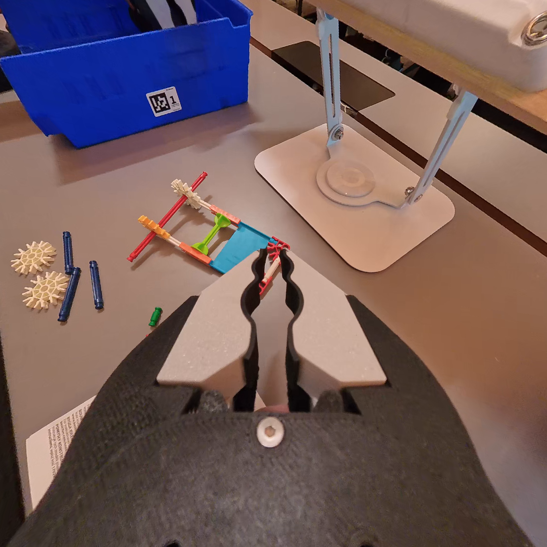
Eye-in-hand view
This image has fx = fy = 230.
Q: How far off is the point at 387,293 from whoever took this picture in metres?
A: 0.230 meters
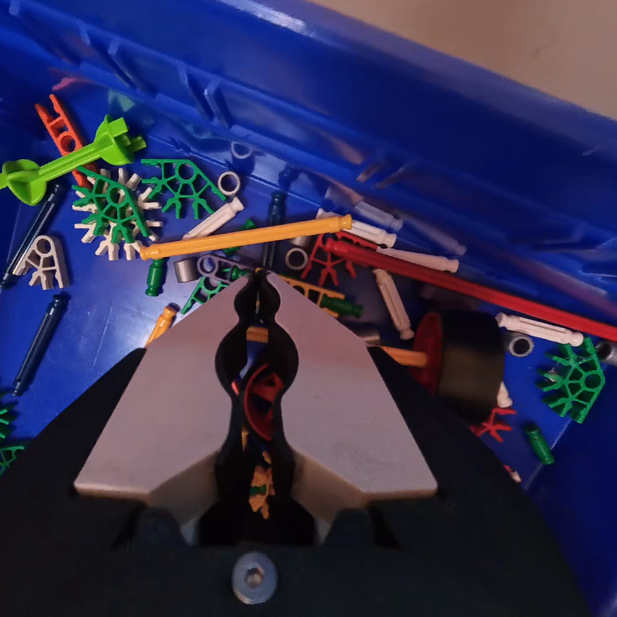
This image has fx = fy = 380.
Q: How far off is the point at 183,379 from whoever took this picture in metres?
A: 0.082 meters
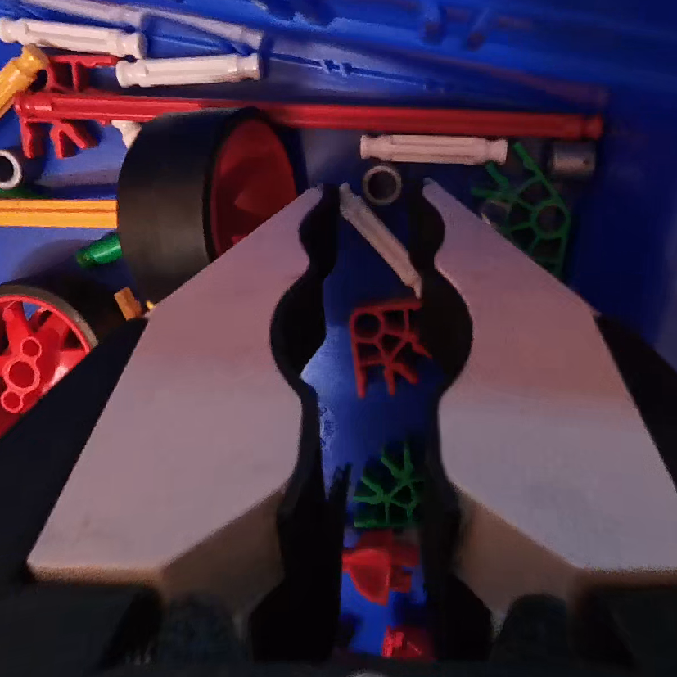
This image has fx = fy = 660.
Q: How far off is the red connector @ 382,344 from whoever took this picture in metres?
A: 0.163 meters
